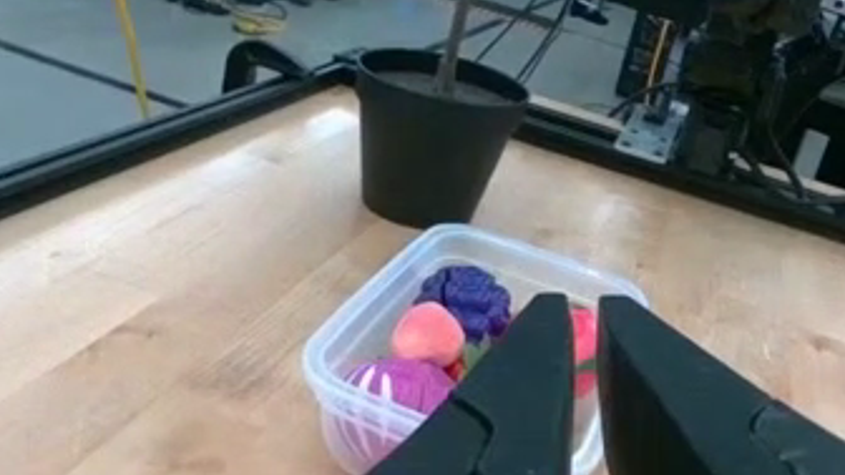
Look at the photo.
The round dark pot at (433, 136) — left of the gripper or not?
yes
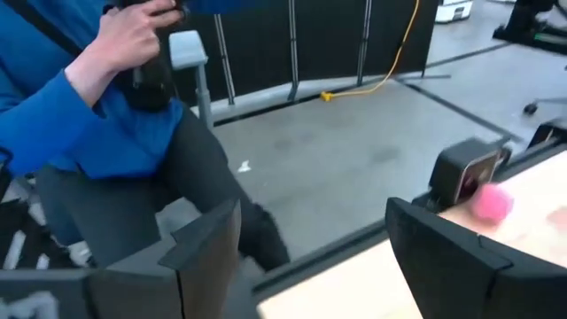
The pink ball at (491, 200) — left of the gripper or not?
no
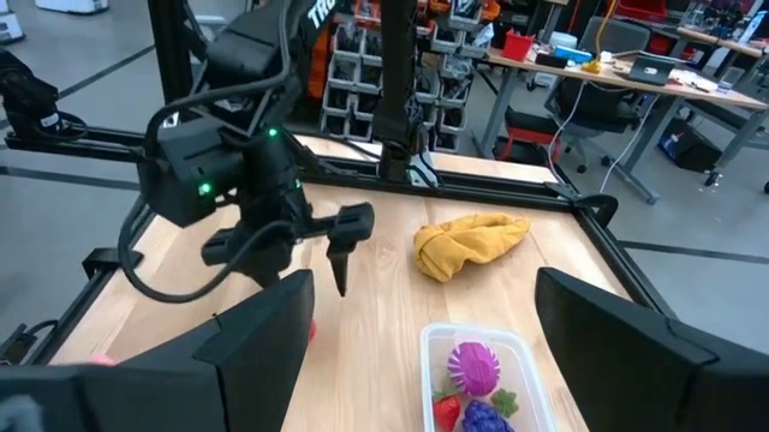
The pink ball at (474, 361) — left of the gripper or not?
no
